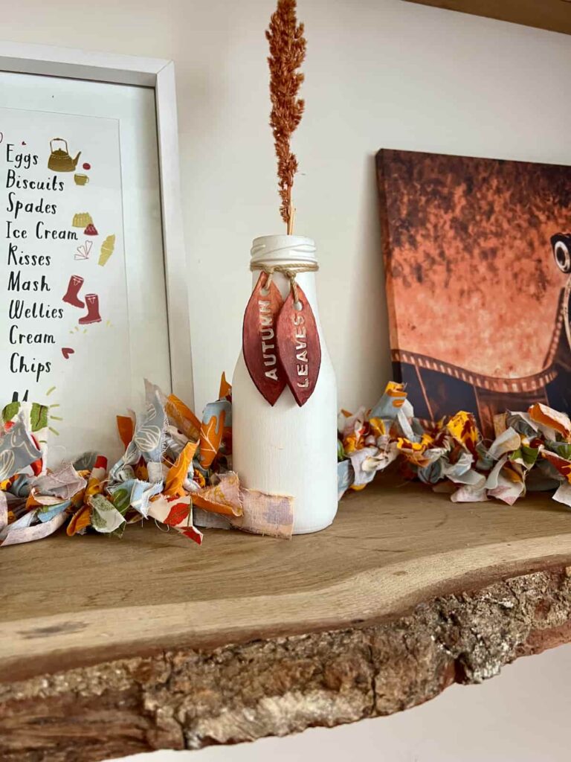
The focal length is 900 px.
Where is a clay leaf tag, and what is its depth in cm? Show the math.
Pixel: (263, 340)
Edge pixels: (260, 273), (271, 404)
Size in the image = √((271 - 260)² + (404 - 273)²) = 131 px
True size ≈ 7.6 cm
Distance = focal length · true size / size in the image = 900 · 7.6 / 131 = 52.2 cm
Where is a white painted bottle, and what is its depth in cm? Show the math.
Pixel: (287, 425)
Edge pixels: (280, 235), (294, 533)
Size in the image = √((294 - 280)² + (533 - 235)²) = 298 px
True size ≈ 17.4 cm
Distance = focal length · true size / size in the image = 900 · 17.4 / 298 = 52.6 cm
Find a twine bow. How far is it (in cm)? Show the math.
Pixel: (287, 273)
Edge pixels: (252, 271), (316, 271)
Size in the image = 316 - 252 = 64 px
True size ≈ 3.8 cm
Distance = focal length · true size / size in the image = 900 · 3.8 / 64 = 53.4 cm
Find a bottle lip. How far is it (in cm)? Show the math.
Pixel: (283, 249)
Edge pixels: (251, 248), (315, 249)
Size in the image = √((315 - 251)² + (249 - 248)²) = 64 px
True size ≈ 3.7 cm
Distance = focal length · true size / size in the image = 900 · 3.7 / 64 = 52.0 cm
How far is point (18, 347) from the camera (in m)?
0.579
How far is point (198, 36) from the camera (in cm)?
64.0
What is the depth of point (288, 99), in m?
0.538
